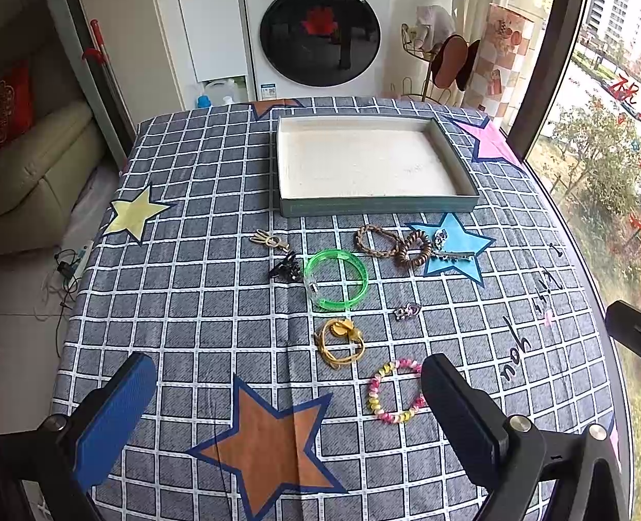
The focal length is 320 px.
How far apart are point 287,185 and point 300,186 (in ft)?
0.061

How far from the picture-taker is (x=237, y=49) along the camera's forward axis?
1.127m

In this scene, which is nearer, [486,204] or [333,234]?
[333,234]

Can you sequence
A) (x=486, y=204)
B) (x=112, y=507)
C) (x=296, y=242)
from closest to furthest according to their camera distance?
(x=112, y=507) → (x=296, y=242) → (x=486, y=204)

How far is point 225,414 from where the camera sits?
0.958 feet

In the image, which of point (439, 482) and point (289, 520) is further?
point (439, 482)

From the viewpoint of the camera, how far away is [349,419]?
11.64 inches

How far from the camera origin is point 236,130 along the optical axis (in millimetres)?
554

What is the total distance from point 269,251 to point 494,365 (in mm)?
318

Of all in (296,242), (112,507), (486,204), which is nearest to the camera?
(112,507)

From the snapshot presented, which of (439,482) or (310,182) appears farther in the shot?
(310,182)

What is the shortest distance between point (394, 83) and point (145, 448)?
1.609 metres

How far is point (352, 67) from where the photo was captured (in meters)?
1.217

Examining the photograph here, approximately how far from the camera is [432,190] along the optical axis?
0.472 metres

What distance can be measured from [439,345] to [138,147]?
62.1 cm

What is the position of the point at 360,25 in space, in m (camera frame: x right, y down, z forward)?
(0.193, -0.970, 1.052)

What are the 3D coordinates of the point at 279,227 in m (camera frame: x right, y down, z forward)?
(-0.055, -0.044, 0.425)

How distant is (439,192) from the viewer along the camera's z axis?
470mm

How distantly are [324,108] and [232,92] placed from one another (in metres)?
0.955

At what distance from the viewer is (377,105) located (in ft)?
1.995

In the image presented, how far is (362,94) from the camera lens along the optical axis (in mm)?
1369

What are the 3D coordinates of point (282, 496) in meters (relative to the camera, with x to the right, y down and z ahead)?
(-0.031, 0.232, 0.249)

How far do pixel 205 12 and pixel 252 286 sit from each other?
4.112ft
